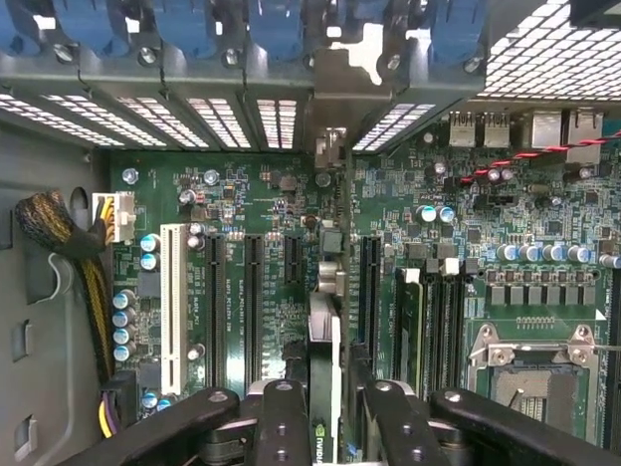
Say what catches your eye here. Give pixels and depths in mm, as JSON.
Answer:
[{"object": "green motherboard", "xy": [260, 210], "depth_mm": 207}]

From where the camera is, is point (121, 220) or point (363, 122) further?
point (121, 220)

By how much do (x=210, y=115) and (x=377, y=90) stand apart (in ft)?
0.188

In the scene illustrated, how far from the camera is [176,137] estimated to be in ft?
0.553

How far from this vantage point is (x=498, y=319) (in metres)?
0.216

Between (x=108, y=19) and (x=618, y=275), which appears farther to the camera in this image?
(x=618, y=275)

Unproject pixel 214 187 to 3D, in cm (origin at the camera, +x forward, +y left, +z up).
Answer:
(20.5, 5.0, 2.4)

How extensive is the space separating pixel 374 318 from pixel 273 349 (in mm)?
57

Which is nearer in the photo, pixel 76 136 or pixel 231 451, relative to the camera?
pixel 231 451

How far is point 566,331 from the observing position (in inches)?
8.61

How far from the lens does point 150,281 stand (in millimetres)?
199

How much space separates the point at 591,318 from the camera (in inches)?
8.63

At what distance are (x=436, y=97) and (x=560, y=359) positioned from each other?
187 mm

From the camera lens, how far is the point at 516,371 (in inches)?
8.48

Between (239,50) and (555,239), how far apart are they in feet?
0.658

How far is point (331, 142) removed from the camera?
0.498 ft

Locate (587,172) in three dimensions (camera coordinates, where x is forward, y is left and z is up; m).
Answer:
(0.204, -0.145, 0.031)

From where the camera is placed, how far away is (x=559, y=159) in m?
0.189
